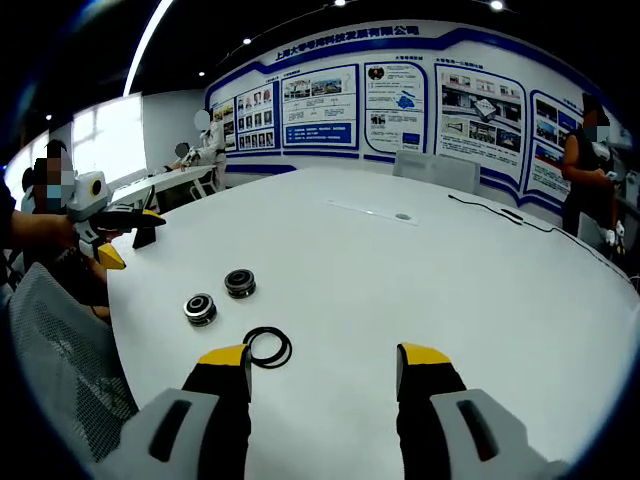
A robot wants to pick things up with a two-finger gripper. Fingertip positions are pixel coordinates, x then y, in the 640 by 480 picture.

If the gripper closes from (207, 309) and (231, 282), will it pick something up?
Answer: No

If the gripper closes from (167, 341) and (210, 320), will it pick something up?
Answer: No

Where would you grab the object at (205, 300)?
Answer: [[181, 323], [223, 302]]

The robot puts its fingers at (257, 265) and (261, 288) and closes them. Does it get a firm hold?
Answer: No

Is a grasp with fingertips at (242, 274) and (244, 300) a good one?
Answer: Yes

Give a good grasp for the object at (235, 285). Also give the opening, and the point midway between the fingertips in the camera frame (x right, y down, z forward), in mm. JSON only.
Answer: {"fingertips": [[220, 293], [262, 280]], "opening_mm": 62, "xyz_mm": [-111, 52, 266]}

